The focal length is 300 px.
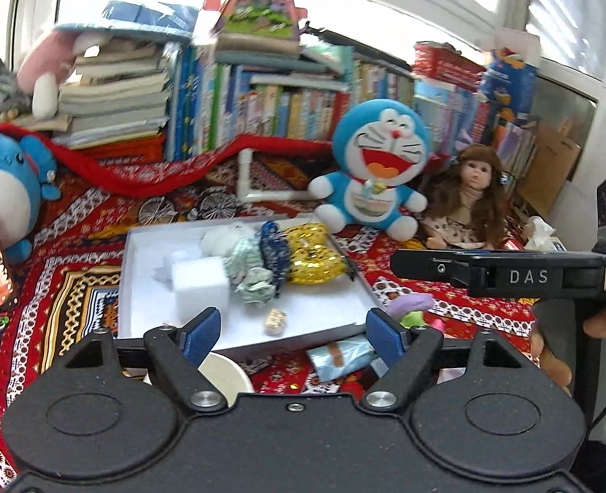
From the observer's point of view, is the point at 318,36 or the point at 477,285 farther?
the point at 318,36

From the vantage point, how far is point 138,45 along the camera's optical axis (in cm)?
35.4

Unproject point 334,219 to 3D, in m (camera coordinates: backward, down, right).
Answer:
(-0.511, -0.047, 0.054)

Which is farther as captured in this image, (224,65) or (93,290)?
(224,65)

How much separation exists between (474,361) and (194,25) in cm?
71.5

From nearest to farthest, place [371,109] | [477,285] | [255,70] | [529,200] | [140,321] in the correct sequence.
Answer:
[477,285], [140,321], [371,109], [255,70], [529,200]

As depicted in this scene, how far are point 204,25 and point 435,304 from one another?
707 mm

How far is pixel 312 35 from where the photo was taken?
1.763 ft

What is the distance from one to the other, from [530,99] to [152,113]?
3.354 feet

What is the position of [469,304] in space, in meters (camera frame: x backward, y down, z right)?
(-0.434, 0.098, 0.276)

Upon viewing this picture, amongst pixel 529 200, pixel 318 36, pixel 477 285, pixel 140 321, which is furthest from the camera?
pixel 529 200

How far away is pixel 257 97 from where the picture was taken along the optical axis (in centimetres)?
51.7

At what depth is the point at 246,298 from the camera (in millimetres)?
347

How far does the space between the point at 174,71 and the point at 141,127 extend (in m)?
0.113

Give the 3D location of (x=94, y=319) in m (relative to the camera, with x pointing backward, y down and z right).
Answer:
(-0.288, 0.089, -0.250)

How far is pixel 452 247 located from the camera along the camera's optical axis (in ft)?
1.848

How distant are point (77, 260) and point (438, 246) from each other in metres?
0.628

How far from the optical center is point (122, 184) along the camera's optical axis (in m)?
0.423

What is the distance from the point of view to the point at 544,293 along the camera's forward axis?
107 millimetres

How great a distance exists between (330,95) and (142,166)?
397 mm

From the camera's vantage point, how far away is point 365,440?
48mm

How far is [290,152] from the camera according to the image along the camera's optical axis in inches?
21.27

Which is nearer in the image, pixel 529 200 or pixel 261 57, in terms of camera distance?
pixel 261 57
